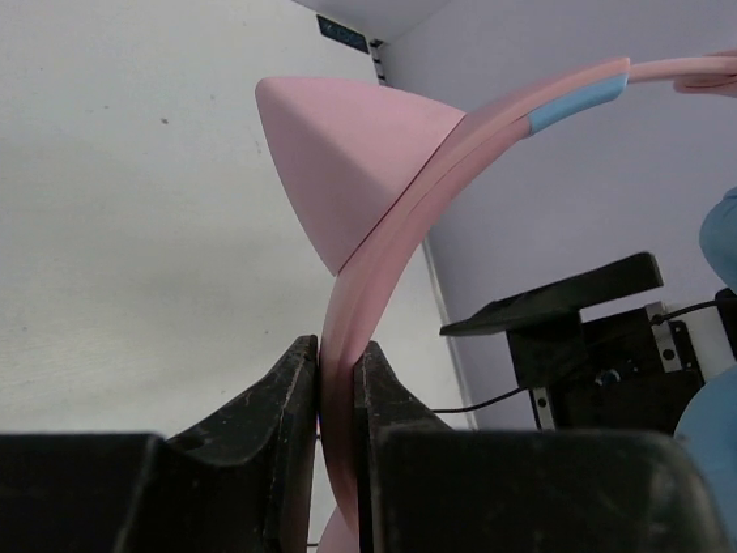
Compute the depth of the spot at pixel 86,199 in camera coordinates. 426 mm or so.
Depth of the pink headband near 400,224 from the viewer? 116 mm from the camera.
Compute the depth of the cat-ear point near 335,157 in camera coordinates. I'd say 120 mm.
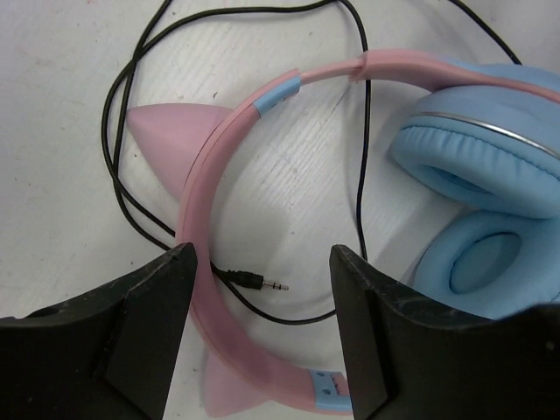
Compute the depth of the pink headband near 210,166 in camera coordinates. 151 mm or so.
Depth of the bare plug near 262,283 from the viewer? 190 mm from the camera.
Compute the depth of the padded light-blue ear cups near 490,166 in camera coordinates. I'd say 138 mm.
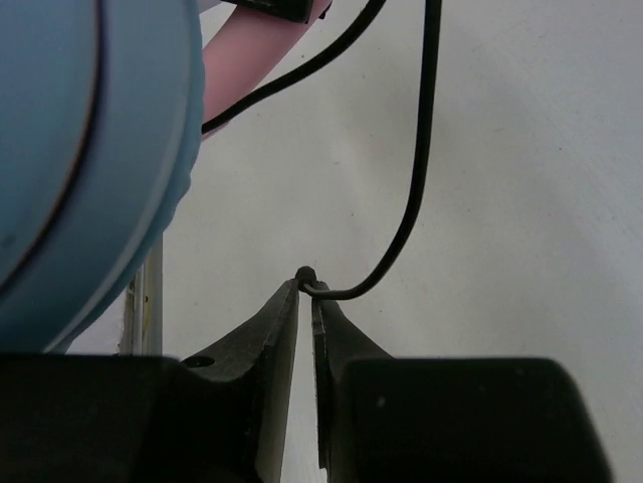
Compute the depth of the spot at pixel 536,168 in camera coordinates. 320 mm or so.
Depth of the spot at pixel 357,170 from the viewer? 380 mm from the camera.
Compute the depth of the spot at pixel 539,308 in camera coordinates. I'd say 267 mm.
